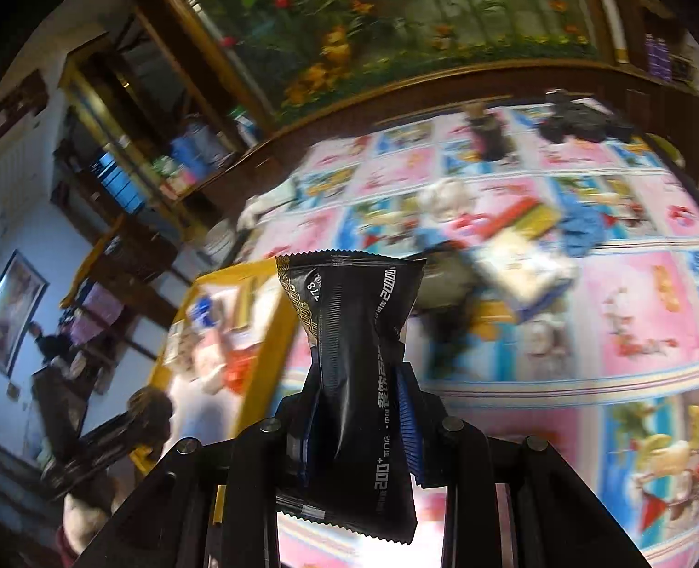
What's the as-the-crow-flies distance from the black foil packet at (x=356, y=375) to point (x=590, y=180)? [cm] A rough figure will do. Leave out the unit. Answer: 37
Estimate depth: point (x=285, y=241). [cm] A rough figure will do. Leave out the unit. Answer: 45
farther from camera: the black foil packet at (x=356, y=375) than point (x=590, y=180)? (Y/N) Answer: N
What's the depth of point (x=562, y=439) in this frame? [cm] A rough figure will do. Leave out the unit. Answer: 13
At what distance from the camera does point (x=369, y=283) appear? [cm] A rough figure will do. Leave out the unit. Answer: 12
